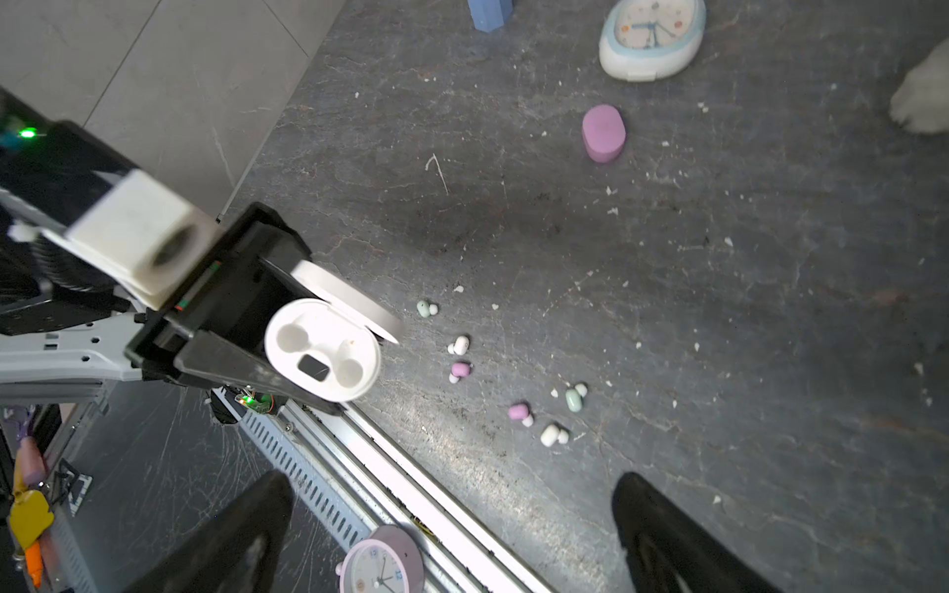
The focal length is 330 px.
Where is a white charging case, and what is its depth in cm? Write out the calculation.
Position in the image: (324, 354)
Opposite edges: (280, 309), (380, 367)
Size in the image = sqrt((380 - 280)^2 + (367 - 309)^2) = 116 px
Real size ≈ 5.9 cm
Depth = focal length * real size / size in the image = 330 * 5.9 / 116 = 16.8 cm
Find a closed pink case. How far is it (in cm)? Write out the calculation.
Position in the image: (603, 134)
Opposite edges: (595, 105), (612, 160)
Size in the image = sqrt((612 - 595)^2 + (160 - 105)^2) = 58 px
Real size ≈ 6.4 cm
Depth = focal length * real size / size in the image = 330 * 6.4 / 58 = 36.4 cm
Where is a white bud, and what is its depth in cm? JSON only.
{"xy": [549, 435], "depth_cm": 34.0}
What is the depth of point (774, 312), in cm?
31.0
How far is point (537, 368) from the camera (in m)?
0.37
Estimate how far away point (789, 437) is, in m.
0.29
